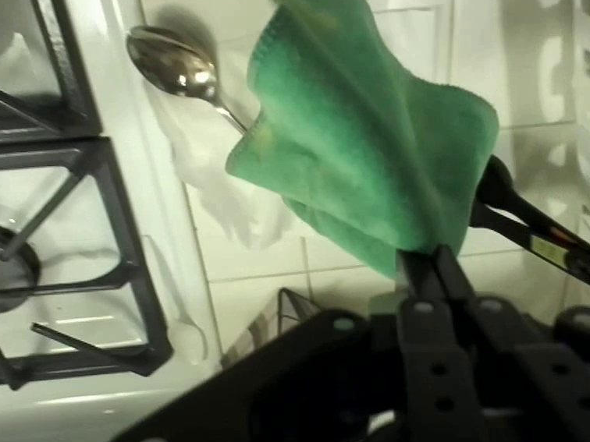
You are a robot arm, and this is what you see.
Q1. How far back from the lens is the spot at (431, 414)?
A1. The depth is 86 millimeters.

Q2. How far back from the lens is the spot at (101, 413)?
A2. The depth is 571 millimeters.

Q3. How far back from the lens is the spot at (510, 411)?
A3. The depth is 99 millimeters.

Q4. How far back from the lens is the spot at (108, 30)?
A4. The depth is 366 millimeters.

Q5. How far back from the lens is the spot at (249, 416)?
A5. The depth is 94 millimeters.

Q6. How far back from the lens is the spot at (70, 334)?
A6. The depth is 525 millimeters.

